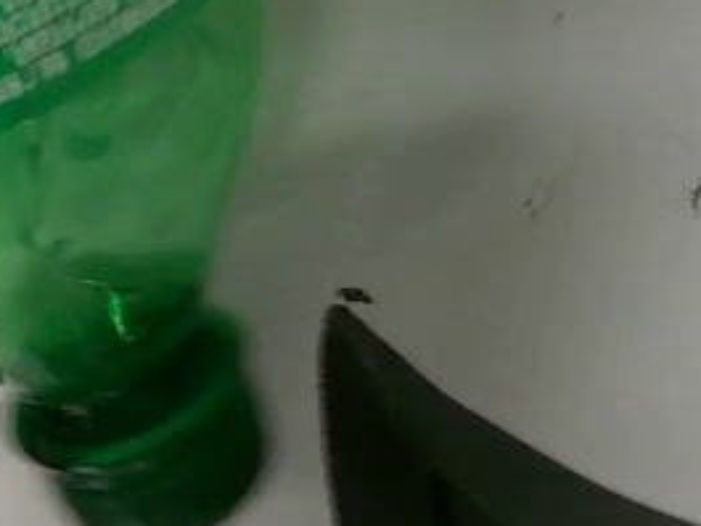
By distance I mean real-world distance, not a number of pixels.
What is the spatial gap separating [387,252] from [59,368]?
2.43 inches

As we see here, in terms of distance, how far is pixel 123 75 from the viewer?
89 millimetres

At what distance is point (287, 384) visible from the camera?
0.554 ft

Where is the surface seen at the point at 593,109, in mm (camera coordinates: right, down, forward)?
(32, -21, 146)

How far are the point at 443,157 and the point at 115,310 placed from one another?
0.197 ft

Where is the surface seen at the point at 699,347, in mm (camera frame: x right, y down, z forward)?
(52, 13, 167)

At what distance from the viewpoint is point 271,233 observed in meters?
0.15

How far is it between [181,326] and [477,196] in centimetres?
5.3

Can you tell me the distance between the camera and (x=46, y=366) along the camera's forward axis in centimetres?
10.7

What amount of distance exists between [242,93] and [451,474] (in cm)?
4.5

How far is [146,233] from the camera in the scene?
0.335 ft

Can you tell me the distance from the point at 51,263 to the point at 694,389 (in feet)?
0.37

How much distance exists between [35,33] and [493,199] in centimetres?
8.5

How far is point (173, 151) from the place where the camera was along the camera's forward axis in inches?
3.92

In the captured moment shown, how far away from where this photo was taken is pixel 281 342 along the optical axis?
164 millimetres

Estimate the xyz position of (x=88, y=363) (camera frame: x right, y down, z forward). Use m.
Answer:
(-0.028, 0.011, 0.110)

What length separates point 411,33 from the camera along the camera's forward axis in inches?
5.48

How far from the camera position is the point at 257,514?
18.4 cm

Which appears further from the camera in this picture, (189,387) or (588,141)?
(588,141)

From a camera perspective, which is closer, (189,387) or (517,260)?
(189,387)
